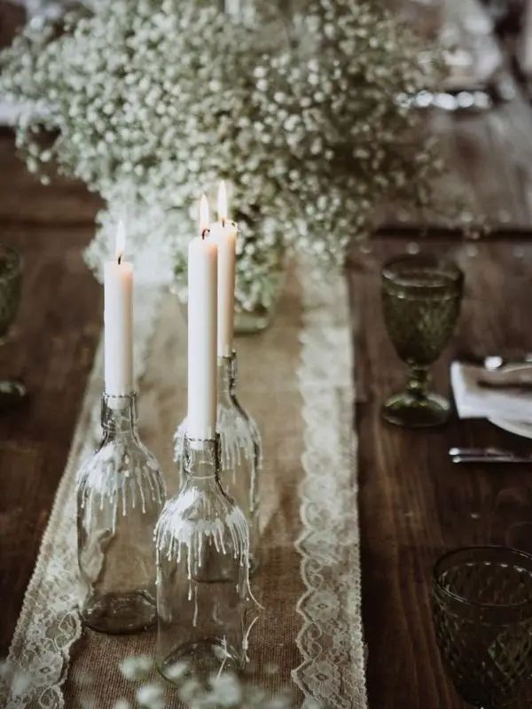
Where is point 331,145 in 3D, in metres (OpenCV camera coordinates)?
(0.09, -0.29, 1.63)

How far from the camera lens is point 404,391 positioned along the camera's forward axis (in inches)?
63.1

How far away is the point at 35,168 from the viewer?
1657 mm

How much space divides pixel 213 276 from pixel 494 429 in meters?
0.69

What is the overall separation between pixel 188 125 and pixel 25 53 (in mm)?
273

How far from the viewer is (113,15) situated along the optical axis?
1.59 meters

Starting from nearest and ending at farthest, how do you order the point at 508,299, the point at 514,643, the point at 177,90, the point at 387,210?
the point at 514,643 → the point at 177,90 → the point at 508,299 → the point at 387,210

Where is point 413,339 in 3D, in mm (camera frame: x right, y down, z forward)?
(189, -19, 1512)

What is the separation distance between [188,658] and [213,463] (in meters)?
0.19

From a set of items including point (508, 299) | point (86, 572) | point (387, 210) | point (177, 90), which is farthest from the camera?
point (387, 210)

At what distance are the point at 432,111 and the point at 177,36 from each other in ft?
5.82

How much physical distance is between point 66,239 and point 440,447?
102cm

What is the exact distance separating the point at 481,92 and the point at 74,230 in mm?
1590

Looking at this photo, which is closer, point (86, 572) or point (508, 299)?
point (86, 572)

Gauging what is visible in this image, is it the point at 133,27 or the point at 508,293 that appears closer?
the point at 133,27

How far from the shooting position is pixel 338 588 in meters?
1.17

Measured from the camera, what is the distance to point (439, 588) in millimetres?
954

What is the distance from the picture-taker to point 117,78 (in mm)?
1579

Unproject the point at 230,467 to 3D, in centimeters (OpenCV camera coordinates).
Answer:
(-4, 12, 124)

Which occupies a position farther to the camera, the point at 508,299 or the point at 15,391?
the point at 508,299

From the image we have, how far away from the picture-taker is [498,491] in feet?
4.47

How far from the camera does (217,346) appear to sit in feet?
3.48

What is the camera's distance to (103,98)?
5.16 ft
